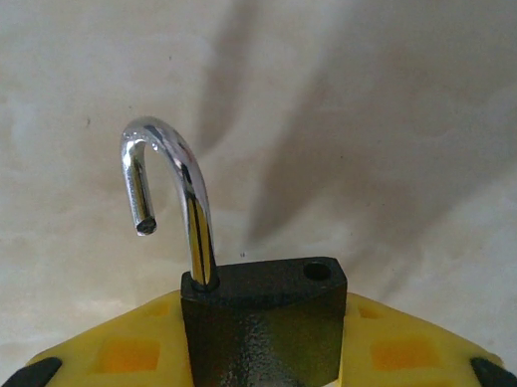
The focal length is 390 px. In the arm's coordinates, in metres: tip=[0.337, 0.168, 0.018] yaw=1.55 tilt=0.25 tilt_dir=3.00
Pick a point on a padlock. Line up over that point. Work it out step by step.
Padlock: pixel (264, 333)
Where the gripper would land: (251, 316)
Offset right in the image ≈ 0.001 m
Offset up in the image ≈ 0.010 m, after correcting for the viewing angle (in raw pixels, the point is below the landing spot)
Image right, in the arm's axes = (cos(yaw), sin(yaw)) = (cos(1.55), sin(1.55)) = (0.021, 1.000)
Image up, in the arm's axes = (-sin(yaw), cos(yaw)) = (-1.000, 0.021)
Move = offset right * image right + offset up * image up = 0.001 * (0.021, 1.000) + 0.010 * (-1.000, 0.021) = (-0.010, 0.001) m
Target = tip + move = (0.337, 0.168) + (-0.010, 0.001) = (0.327, 0.169) m
Length of the move = sqrt((-0.010)^2 + 0.001^2) = 0.010 m
Lined up before moving (within 0.02 m)? 0.010 < 0.02, so yes
